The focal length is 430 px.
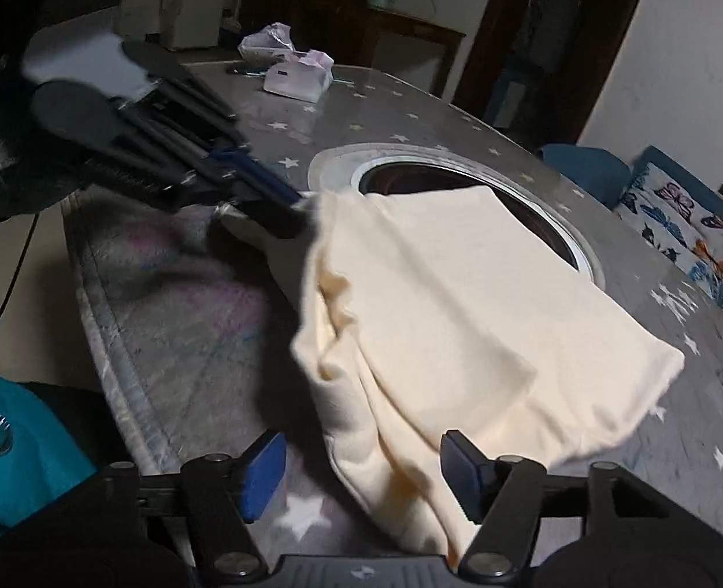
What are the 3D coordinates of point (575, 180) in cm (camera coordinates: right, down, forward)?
(73.1, -40.4, 131.3)

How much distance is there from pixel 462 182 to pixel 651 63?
1973 mm

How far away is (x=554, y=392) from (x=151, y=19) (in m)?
4.604

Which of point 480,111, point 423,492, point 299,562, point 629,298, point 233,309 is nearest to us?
point 299,562

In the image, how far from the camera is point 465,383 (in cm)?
21.8

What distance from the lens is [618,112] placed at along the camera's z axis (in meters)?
1.771

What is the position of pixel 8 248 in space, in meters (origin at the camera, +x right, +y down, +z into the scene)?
(-1.237, -0.194, 1.125)

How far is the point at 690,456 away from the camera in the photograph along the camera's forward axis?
0.237m

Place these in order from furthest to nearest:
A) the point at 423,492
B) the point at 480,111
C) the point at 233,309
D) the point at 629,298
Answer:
1. the point at 480,111
2. the point at 629,298
3. the point at 233,309
4. the point at 423,492

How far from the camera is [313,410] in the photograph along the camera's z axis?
20.2 cm

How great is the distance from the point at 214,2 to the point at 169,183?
174.06 inches

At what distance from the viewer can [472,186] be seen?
482 mm

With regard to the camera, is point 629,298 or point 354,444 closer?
point 354,444

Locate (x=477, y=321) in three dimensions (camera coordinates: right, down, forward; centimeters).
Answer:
(6.9, 1.6, 25.1)

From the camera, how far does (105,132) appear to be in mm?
142

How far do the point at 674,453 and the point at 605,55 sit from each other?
226.1 cm

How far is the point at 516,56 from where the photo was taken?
9.484 feet

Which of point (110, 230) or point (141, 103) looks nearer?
point (141, 103)

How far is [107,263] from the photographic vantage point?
0.240 metres

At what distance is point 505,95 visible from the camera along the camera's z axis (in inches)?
121.53

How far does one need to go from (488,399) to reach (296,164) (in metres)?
0.292

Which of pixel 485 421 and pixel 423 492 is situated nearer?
pixel 423 492

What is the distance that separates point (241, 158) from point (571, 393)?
0.240 meters
